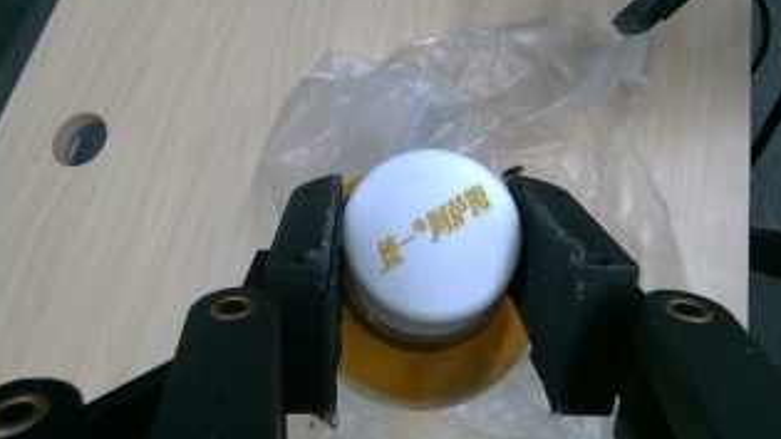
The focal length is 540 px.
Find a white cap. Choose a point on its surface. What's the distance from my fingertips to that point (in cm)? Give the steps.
Where the fingertips would meet: at (425, 222), depth ≈ 11.4 cm
White cap: at (432, 231), depth ≈ 9.1 cm
Forward = object depth − fingertip depth = 9.1 − 11.4 = -2.3 cm
Right of the fingertips ≈ -0.1 cm
Down from the fingertips ≈ 0.0 cm
Distance = √(forward² + right² + down²) = √((-2.3)² + (-0.1)² + 0.0²) = 2.3 cm
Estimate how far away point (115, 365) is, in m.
0.382
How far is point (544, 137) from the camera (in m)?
0.391
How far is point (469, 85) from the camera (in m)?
0.399
